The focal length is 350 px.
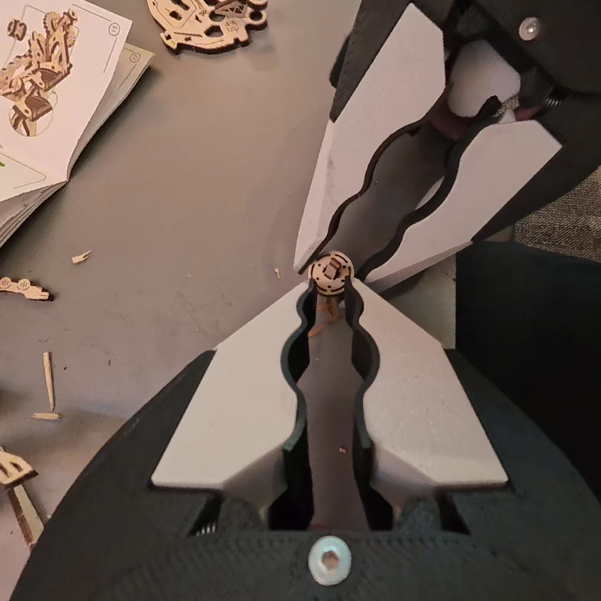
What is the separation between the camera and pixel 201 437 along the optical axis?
0.072 m

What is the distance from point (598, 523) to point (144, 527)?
0.074 m

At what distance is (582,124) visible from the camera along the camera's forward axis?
108 mm

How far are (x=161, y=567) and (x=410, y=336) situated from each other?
7.5 cm

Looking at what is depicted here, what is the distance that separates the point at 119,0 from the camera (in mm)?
233

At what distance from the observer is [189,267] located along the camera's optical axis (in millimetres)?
185

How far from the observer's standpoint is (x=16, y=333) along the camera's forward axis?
0.178 m

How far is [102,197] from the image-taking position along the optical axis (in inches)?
7.77

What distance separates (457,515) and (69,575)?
6.0cm

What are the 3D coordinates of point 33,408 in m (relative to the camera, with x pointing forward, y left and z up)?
(0.169, 0.119, -0.051)

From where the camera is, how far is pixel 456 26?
0.111m

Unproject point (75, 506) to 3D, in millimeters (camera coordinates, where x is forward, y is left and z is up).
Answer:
(62, 38, -36)

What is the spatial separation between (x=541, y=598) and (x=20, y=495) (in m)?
0.193

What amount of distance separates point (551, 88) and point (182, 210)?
16.7 cm

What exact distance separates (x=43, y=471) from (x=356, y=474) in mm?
138

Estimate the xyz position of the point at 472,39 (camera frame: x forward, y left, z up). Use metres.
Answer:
(0.115, -0.058, 0.085)

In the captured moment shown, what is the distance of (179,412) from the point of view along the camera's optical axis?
0.256ft

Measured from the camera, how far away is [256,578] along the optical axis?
0.151 ft
